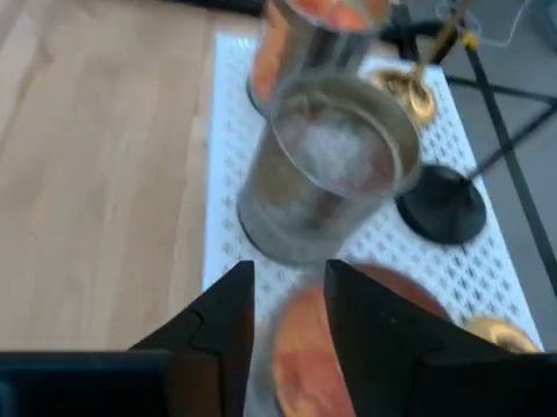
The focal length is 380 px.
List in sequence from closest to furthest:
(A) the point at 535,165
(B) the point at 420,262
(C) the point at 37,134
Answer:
(B) the point at 420,262, (C) the point at 37,134, (A) the point at 535,165

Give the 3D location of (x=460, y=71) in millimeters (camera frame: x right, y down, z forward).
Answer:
(974, -741, 2074)

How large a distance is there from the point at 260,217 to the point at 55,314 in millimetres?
224

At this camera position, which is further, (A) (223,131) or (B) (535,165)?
(B) (535,165)

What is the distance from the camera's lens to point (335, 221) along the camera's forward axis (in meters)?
0.184

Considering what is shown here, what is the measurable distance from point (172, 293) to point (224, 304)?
286mm

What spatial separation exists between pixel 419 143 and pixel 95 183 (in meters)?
0.317

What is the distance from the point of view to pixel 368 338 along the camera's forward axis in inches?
2.97

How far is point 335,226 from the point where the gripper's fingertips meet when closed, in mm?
83

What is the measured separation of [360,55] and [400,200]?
10.3 centimetres

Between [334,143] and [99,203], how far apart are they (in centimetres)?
27.2

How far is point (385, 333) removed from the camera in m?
0.068

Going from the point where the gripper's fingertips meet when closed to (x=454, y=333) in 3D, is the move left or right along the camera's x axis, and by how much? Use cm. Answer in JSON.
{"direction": "right", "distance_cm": 2.7}

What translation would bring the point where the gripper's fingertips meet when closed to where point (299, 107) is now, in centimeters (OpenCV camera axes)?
(0.7, -6.8, 7.2)

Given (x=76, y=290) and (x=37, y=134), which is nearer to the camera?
(x=76, y=290)

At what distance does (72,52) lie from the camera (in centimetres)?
44.4

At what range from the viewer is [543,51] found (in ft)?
7.769

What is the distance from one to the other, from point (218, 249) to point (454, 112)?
0.249 meters

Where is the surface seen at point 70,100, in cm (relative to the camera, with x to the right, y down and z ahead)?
(-23.9, -12.5, 41.1)

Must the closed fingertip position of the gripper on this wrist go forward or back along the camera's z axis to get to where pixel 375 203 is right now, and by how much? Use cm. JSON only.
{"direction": "forward", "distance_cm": 6.1}

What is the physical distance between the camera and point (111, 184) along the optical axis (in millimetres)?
375

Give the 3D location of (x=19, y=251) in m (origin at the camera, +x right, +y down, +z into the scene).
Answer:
(-0.236, 0.040, 0.322)

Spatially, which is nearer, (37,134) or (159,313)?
(159,313)

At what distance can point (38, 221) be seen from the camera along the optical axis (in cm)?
33.9

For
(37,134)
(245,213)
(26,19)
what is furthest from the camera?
(26,19)

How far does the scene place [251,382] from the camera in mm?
194

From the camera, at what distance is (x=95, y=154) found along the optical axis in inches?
15.22
